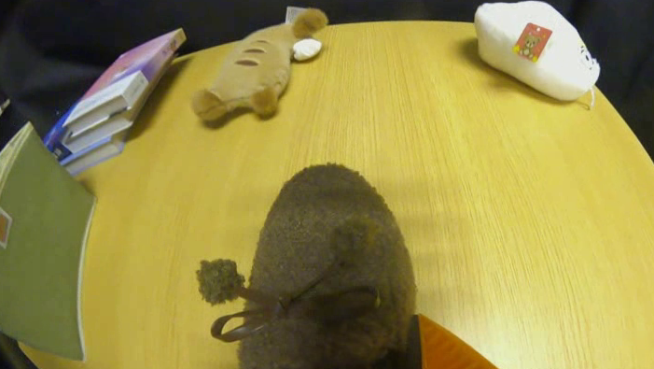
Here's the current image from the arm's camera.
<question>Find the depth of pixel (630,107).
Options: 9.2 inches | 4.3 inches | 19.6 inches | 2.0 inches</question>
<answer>19.6 inches</answer>
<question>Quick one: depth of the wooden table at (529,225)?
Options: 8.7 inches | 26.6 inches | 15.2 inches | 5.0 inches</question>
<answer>8.7 inches</answer>
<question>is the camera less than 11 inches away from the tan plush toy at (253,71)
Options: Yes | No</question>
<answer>No</answer>
